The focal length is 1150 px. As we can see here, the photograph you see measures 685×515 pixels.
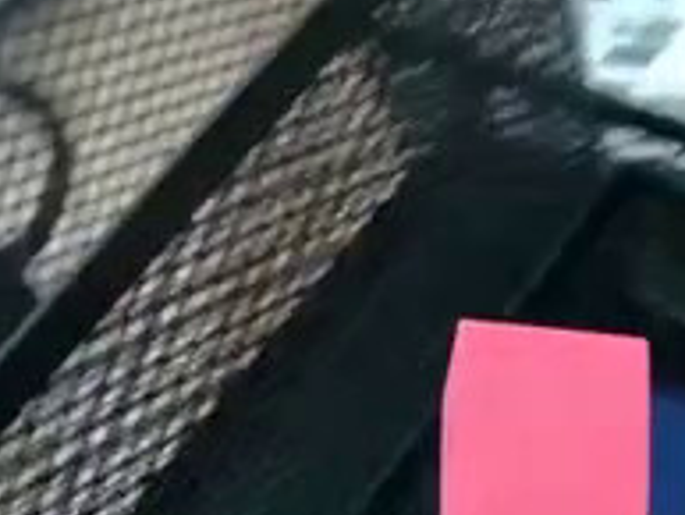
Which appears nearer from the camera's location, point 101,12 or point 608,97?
point 608,97

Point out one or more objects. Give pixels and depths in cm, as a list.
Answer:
- organizer [172, 278]: 10.4 cm

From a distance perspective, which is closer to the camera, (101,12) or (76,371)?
(76,371)

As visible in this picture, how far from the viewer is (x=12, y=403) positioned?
96 mm

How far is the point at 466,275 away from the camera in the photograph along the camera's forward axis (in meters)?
0.14

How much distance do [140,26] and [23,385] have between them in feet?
0.66

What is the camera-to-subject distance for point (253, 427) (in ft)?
0.41

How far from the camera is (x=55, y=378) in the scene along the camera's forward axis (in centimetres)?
9.8

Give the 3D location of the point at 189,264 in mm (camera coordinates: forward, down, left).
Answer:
(106, 1, 14)

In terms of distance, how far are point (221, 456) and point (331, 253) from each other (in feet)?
0.08

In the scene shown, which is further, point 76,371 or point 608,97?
point 608,97

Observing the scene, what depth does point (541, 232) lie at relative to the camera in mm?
154

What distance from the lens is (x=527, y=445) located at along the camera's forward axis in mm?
99

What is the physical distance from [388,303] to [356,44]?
0.04 meters

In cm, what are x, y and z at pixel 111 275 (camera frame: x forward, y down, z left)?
(9.9, 0.2, 1.9)

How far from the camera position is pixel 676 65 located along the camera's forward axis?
0.20 m

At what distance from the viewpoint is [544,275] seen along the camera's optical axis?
0.516ft
